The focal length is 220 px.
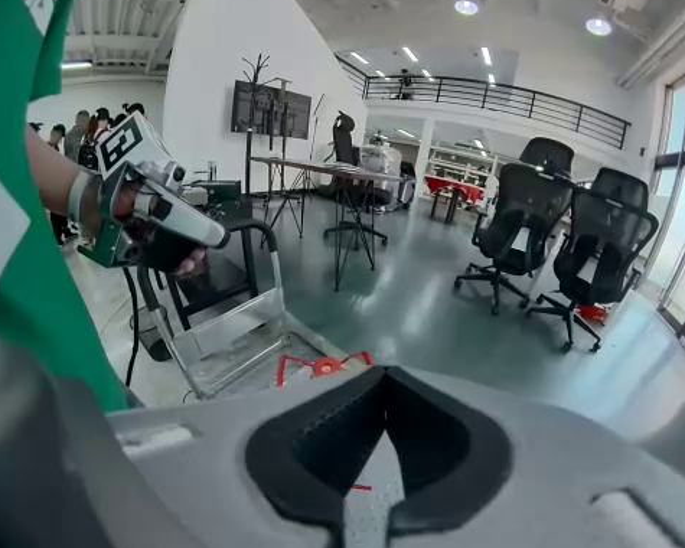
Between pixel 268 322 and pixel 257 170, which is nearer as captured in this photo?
pixel 268 322

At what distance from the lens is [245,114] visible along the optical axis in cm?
244.6

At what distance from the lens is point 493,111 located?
369.2cm

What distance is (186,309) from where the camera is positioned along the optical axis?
1066mm

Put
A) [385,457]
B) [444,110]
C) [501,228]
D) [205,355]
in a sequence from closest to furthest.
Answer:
[385,457], [205,355], [501,228], [444,110]

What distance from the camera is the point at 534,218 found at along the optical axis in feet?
3.286

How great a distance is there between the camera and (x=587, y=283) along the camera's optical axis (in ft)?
2.589

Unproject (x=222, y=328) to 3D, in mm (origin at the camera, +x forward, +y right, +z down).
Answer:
(812, -463, 208)

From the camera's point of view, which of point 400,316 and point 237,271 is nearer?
point 400,316

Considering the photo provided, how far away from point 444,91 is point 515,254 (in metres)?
5.994

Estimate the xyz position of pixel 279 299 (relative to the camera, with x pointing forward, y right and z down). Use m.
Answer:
(1.007, -0.291, 0.116)

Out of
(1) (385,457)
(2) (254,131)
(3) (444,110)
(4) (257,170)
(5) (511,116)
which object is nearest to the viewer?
(1) (385,457)

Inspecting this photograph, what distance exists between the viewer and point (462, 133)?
15.729ft

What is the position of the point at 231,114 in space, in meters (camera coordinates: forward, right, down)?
(2.416, -1.568, -2.048)

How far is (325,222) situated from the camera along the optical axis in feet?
8.754

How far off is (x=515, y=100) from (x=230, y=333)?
6895 millimetres

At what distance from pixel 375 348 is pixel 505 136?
627.9 centimetres

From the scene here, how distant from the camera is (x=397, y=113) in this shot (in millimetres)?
5208

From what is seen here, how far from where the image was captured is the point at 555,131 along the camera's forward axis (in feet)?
9.717

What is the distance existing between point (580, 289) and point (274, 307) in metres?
1.720

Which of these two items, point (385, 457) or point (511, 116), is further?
point (511, 116)

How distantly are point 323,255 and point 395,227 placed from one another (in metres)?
1.377

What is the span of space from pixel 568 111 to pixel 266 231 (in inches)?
272.38
